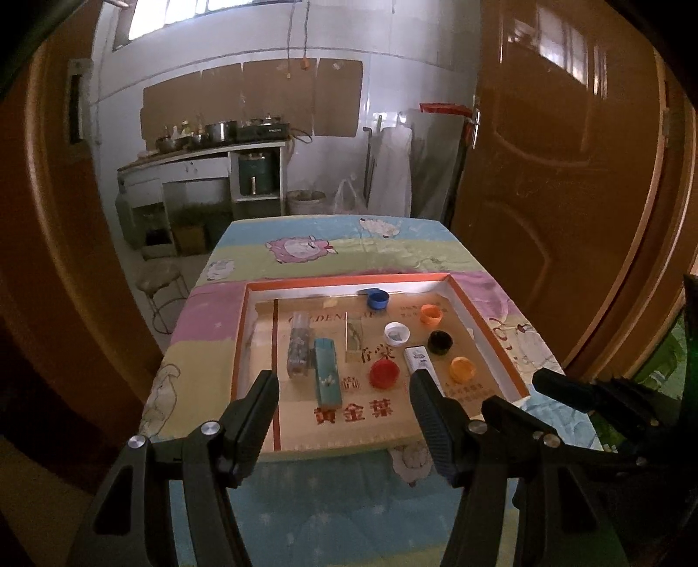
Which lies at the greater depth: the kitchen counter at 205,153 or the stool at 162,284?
Comparing how far the kitchen counter at 205,153 and the stool at 162,284 are from the camera, the farther is the kitchen counter.
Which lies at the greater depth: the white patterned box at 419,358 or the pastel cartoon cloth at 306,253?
Comparing how far the white patterned box at 419,358 and the pastel cartoon cloth at 306,253 are from the camera, the farther is the pastel cartoon cloth.
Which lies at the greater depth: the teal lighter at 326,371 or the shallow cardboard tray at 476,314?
Comparing how far the teal lighter at 326,371 and the shallow cardboard tray at 476,314 are from the camera, the farther is the shallow cardboard tray.
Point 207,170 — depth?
Point 207,170 has a depth from the camera of 133.9cm.
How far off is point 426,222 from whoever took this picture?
The distance between the lens and point 426,222 is 65.3cm.
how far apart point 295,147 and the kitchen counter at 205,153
Measured point to point, point 295,147 and the kitchen counter at 205,153 are 72.6cm apart.
